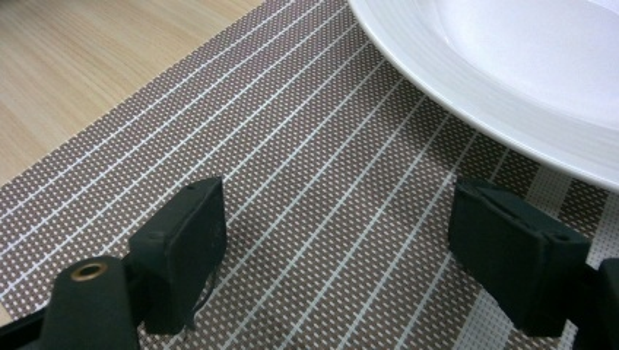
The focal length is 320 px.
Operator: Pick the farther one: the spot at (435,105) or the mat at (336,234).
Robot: The spot at (435,105)
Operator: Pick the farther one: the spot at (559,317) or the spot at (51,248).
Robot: The spot at (51,248)
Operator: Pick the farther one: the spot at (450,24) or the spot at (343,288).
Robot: The spot at (450,24)
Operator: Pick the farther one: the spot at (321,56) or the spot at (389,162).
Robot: The spot at (321,56)
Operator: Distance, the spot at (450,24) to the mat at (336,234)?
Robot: 11.7 cm
